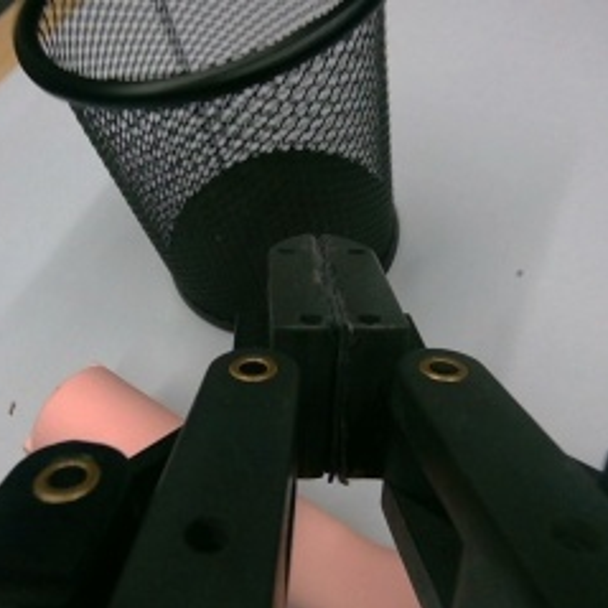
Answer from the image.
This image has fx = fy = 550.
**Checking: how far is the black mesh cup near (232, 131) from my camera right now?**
Somewhere near 0.125 metres.

